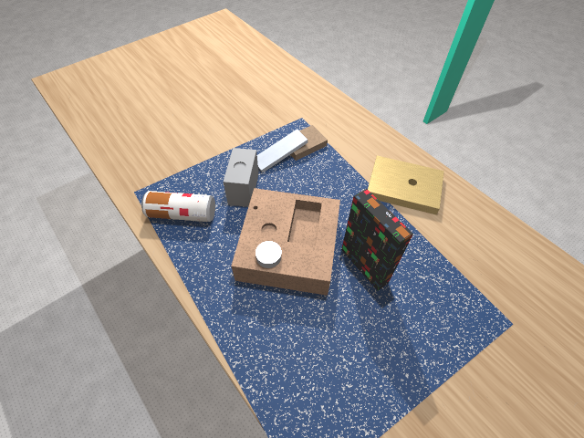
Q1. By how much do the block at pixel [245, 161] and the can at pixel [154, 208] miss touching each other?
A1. 2.4 cm.

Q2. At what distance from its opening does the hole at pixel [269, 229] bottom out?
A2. 0.8 cm.

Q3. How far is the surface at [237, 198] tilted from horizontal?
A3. 90 deg.

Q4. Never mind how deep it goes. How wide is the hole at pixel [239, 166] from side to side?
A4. 2.5 cm.

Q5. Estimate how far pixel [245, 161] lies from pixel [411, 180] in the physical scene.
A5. 35.5 cm.

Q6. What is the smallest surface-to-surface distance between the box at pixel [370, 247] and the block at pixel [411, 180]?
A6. 12.1 cm.

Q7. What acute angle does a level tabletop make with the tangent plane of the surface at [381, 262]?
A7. 90 deg.

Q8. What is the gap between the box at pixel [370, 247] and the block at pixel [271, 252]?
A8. 1.5 cm.

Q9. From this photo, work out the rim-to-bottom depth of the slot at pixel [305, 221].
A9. 2.9 cm.

